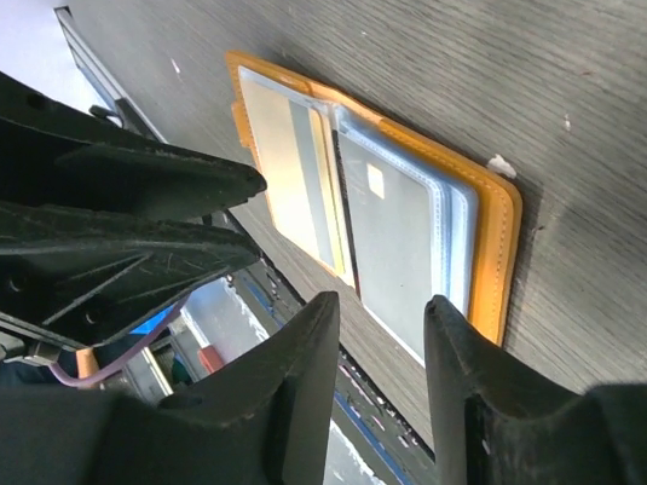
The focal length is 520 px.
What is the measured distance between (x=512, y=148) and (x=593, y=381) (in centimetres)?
7.2

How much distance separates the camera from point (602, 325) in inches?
5.12

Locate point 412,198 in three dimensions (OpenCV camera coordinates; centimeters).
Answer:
(2.8, -1.3, 15.9)

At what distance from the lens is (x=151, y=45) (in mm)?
384

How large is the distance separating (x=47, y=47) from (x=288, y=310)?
0.536 meters

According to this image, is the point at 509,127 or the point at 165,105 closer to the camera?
the point at 509,127

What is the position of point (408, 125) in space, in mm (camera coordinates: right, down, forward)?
(27, -38, 165)

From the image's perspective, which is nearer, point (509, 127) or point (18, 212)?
point (509, 127)

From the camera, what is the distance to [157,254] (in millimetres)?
190

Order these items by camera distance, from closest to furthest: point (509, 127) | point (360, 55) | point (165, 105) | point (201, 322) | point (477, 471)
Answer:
point (477, 471) → point (509, 127) → point (360, 55) → point (165, 105) → point (201, 322)

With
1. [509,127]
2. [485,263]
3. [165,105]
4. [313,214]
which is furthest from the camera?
[165,105]

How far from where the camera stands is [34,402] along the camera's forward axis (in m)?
0.036

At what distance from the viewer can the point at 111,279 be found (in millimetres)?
192

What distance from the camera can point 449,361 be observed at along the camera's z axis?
0.091 m

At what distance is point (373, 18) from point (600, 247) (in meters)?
0.094

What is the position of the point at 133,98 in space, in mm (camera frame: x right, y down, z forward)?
(-179, -138, 525)

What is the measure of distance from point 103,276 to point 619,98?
170 mm

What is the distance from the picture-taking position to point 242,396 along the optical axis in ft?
0.252

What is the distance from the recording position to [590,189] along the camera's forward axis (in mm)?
115

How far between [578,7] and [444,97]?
5.0cm

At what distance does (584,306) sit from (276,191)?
167 mm

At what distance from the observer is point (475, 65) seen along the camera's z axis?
129 millimetres
